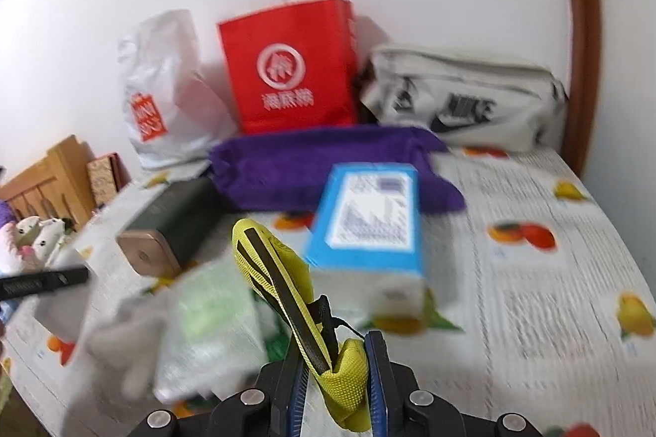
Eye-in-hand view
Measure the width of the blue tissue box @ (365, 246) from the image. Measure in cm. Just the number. 8.6
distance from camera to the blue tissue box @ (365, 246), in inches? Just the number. 8.9
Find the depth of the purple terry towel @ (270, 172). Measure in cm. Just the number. 46.1
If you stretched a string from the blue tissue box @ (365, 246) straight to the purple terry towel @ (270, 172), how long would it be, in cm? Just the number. 29.4
